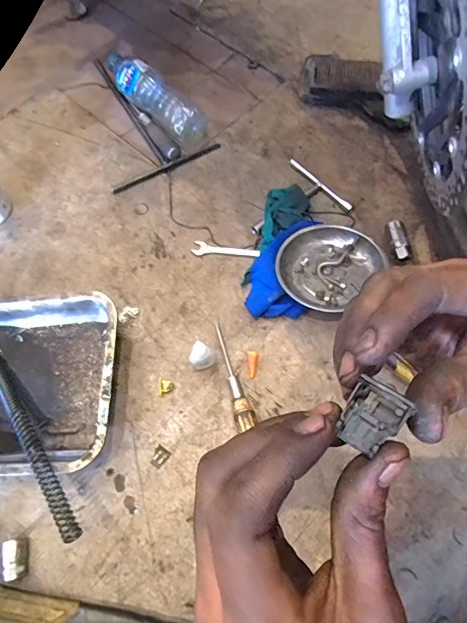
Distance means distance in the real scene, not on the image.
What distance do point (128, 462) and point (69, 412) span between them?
94mm

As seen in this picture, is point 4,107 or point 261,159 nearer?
point 261,159

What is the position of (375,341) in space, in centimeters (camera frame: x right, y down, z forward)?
(5.2, 1.1, 15.2)

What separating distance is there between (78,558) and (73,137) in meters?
0.643

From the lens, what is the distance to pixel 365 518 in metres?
0.144

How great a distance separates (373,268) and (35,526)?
0.521 m

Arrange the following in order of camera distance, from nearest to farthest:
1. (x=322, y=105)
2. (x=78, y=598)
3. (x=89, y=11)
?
(x=78, y=598), (x=322, y=105), (x=89, y=11)

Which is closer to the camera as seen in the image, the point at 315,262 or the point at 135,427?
the point at 135,427

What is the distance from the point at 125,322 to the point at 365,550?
474 mm

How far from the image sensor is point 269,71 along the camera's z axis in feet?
2.599

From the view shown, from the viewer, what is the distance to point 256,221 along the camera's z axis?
63.2 centimetres

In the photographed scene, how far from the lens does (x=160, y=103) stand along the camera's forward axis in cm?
69.0

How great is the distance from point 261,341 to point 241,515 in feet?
1.438

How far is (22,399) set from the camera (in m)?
0.528

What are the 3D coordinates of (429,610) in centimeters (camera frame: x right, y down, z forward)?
(20.5, 31.3, 43.7)

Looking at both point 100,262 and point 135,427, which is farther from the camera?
point 100,262

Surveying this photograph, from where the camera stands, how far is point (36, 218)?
65.3 centimetres

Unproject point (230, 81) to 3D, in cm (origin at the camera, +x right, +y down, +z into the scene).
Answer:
(-0.6, -43.3, 78.6)

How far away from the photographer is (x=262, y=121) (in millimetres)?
730

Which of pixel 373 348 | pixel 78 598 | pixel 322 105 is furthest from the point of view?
pixel 322 105

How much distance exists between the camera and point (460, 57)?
1.037 feet

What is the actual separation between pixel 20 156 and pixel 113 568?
0.642 metres

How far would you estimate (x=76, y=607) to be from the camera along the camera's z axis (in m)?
0.424
